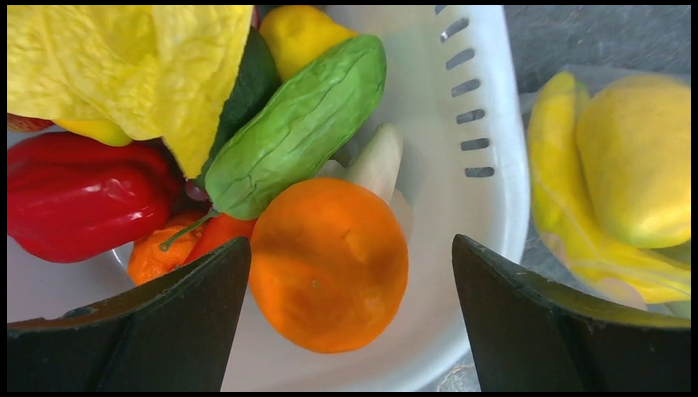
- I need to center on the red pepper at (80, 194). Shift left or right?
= left
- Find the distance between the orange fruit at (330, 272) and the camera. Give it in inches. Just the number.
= 5.7
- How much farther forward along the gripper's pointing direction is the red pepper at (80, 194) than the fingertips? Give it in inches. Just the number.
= 1.5
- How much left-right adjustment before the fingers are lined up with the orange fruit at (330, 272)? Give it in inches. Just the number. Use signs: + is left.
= 0.3
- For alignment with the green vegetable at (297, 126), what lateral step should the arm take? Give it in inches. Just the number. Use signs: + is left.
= 1.0
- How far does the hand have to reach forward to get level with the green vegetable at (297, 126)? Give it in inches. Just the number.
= 2.0
